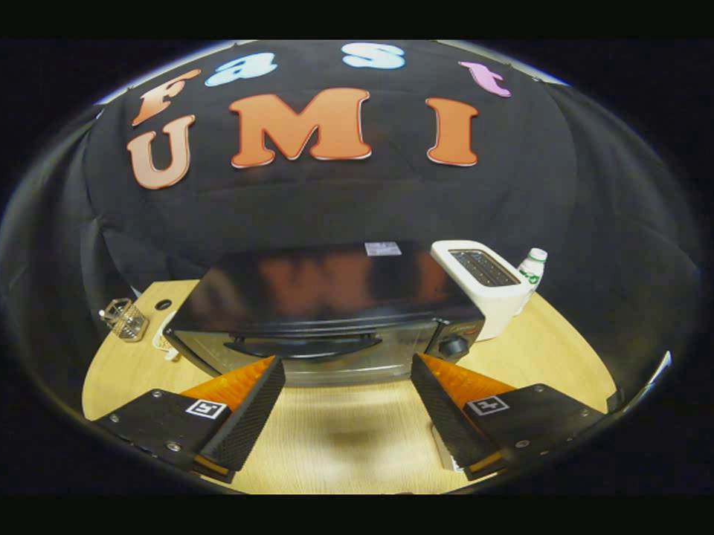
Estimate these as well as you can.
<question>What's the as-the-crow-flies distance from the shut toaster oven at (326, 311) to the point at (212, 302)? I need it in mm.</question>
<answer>141 mm</answer>
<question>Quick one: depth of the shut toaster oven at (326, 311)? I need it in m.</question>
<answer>0.234 m</answer>
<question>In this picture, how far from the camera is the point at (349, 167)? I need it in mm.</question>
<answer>627 mm</answer>
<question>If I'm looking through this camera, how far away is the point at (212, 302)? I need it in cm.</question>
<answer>24.9 cm</answer>
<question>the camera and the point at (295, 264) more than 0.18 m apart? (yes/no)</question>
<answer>yes</answer>
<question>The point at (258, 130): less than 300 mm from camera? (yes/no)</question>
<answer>no</answer>
